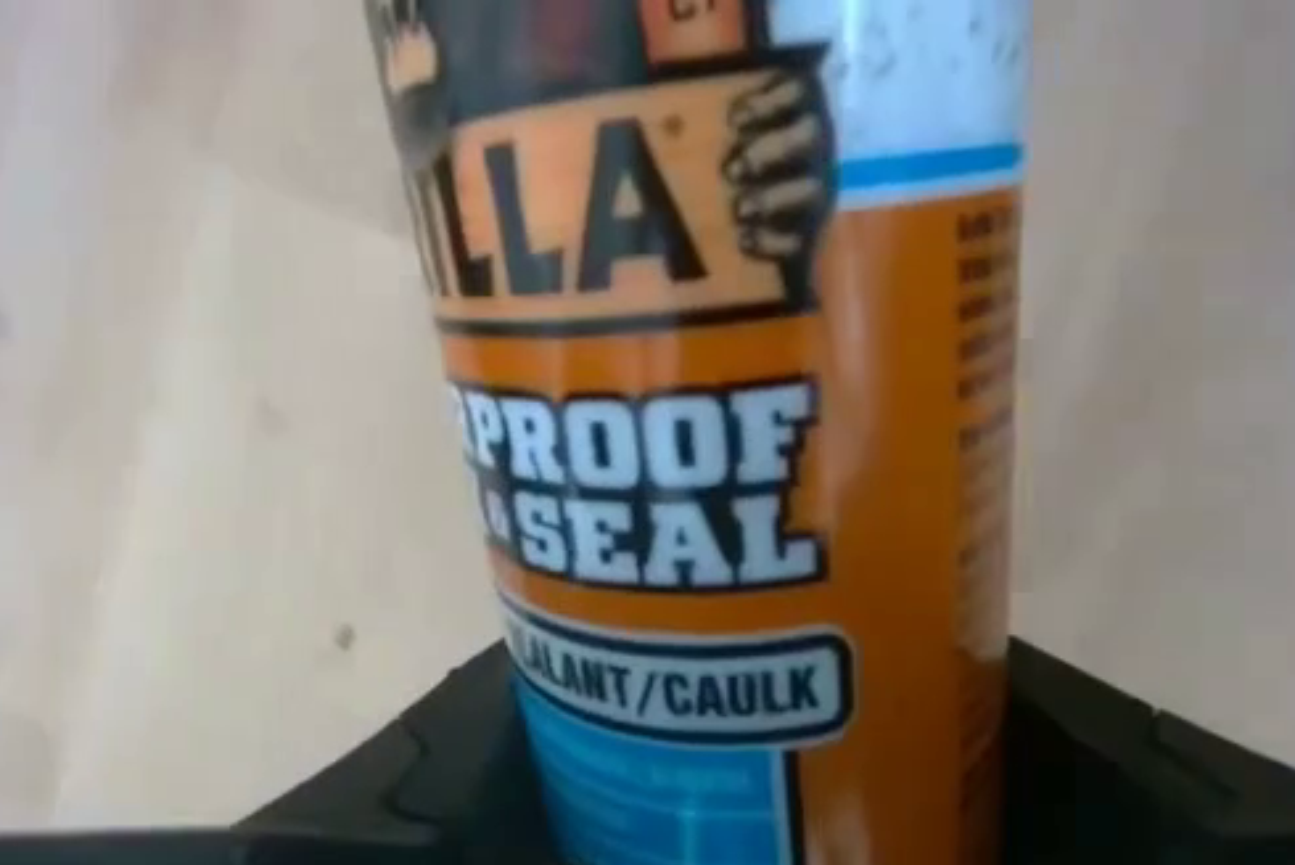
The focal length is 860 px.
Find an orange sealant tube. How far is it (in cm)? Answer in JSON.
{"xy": [714, 173], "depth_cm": 5.3}
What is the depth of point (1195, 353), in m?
0.15
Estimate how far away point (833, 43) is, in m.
0.05
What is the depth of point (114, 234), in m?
0.18
